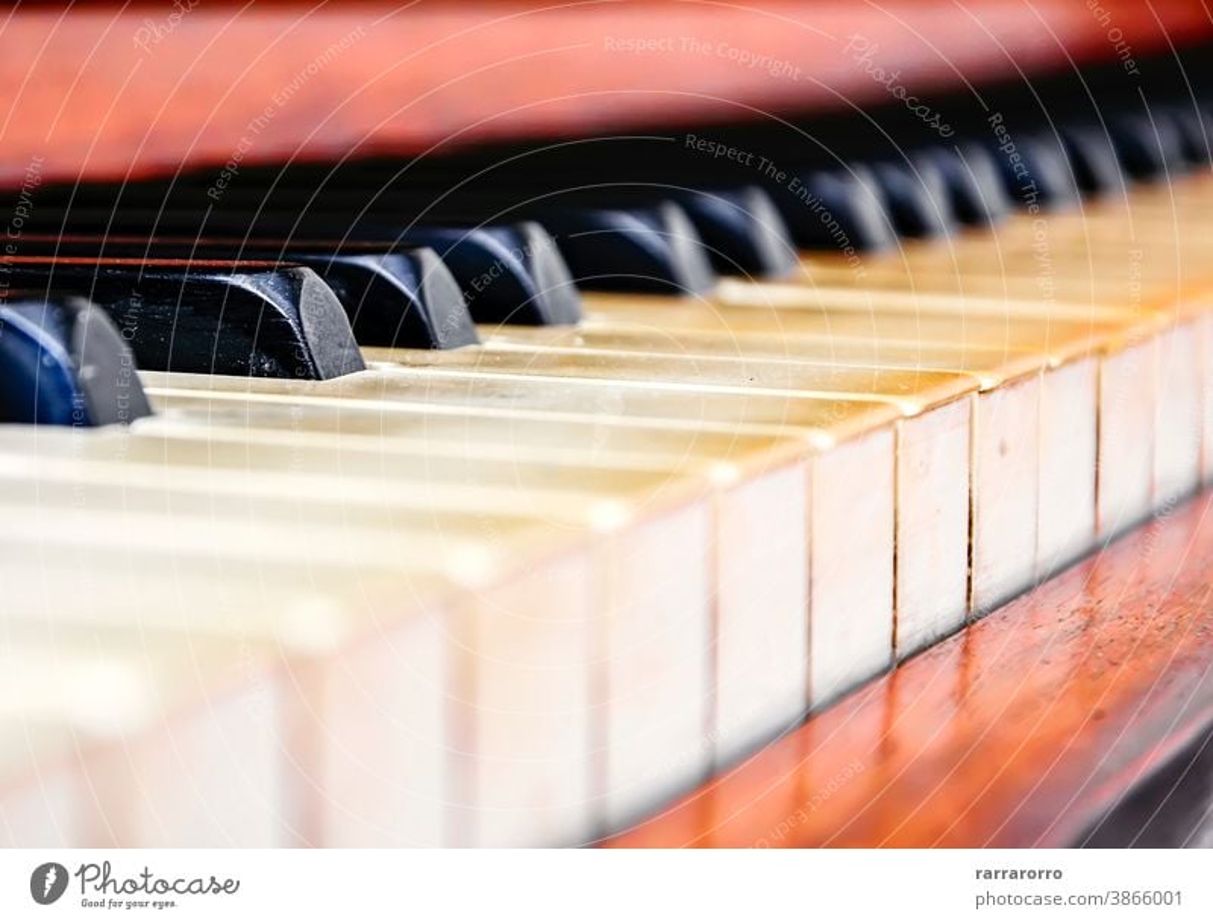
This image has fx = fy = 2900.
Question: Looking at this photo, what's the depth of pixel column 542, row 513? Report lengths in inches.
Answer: 9.7 in.

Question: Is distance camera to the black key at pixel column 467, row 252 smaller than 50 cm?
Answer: Yes.

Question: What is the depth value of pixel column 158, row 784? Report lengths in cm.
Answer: 21.4 cm.

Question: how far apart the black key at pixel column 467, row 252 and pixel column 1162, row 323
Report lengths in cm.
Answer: 8.1 cm.

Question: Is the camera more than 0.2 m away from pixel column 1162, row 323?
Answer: Yes.

